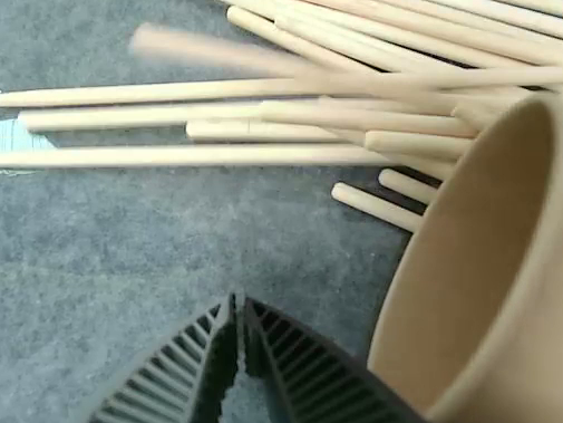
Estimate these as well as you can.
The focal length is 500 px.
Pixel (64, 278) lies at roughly 15.7 centimeters from the camera.
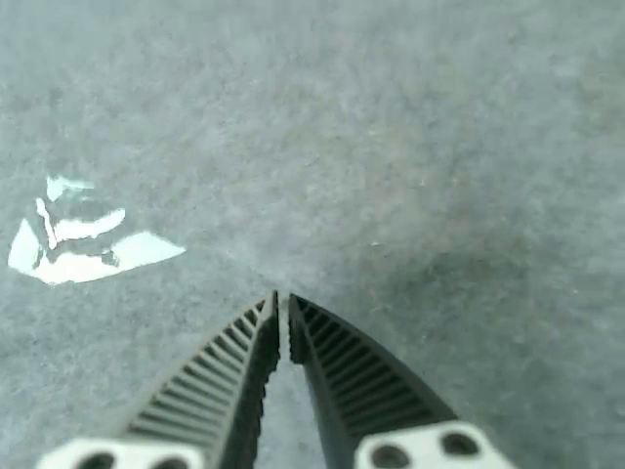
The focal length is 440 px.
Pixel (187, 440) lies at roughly 7.8 centimeters from the camera.
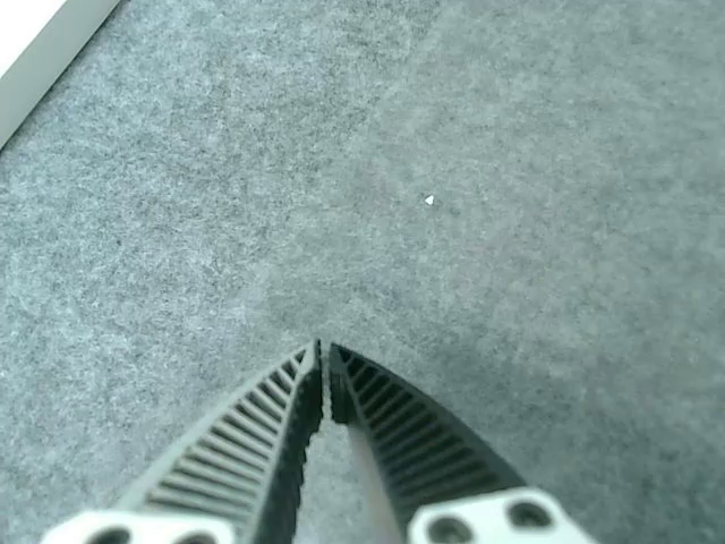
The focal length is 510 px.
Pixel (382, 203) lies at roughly 20.6 centimeters from the camera.
